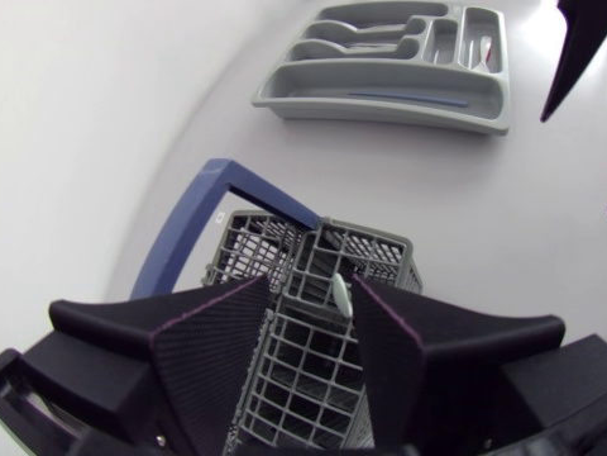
Length of the straight line joining the spot at [280, 82] and the spot at [259, 14]? Report lengths in mm. A rough figure will do. Say it as you would aloud.
four hundred seventy-five millimetres

Can you measure the spot at [218, 236] to the spot at [320, 95]? Report lengths in mm. A rough figure will do. Say it as you would aloud.
two hundred sixty-eight millimetres

Which is nearer in depth, the spot at [280, 82] or the spot at [383, 261]?
the spot at [383, 261]

